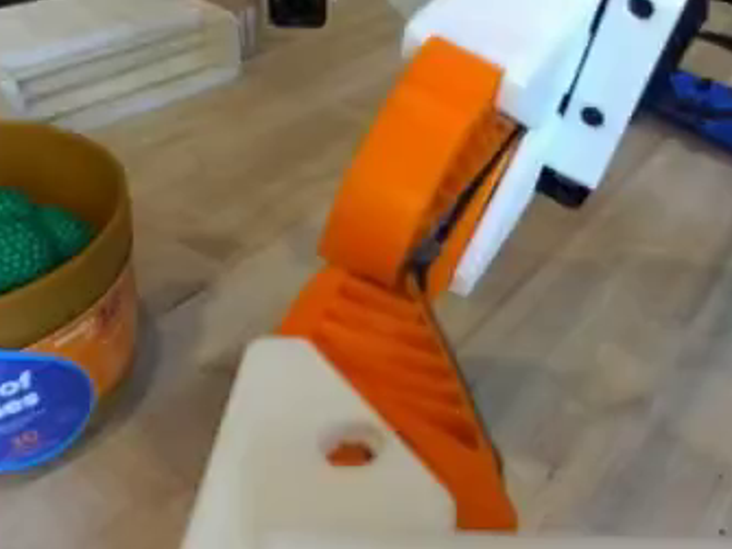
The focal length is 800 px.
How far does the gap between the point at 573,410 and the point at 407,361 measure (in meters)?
0.27

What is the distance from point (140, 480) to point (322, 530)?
0.28 meters

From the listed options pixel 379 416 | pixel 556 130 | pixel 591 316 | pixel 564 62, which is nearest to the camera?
pixel 379 416

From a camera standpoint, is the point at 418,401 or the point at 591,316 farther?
the point at 591,316

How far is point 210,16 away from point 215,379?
0.35 metres

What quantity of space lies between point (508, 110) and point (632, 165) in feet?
1.38

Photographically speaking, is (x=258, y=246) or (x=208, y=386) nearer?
(x=208, y=386)

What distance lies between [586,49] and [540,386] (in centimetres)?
20.9

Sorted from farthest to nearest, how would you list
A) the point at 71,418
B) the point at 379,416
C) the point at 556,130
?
the point at 71,418 > the point at 556,130 > the point at 379,416

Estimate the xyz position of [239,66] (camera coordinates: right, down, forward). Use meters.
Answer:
(-0.101, -0.168, 0.655)

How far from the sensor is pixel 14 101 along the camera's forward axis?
535 millimetres

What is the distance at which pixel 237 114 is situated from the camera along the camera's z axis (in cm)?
60.6

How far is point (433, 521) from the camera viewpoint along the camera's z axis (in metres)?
0.09

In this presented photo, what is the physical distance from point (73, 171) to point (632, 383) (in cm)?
28.8

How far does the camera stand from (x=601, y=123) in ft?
0.78

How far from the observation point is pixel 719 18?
2.735 feet

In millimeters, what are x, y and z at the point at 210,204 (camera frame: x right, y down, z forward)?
(-96, -44, 512)

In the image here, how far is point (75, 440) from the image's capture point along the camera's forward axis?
36.3 centimetres

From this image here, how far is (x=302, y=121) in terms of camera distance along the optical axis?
23.78 inches

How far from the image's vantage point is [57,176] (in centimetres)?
38.6

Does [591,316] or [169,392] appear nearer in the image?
[169,392]

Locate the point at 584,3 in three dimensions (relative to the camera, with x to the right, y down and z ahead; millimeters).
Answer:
(58, -71, 203)

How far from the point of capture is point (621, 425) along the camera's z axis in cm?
37.3
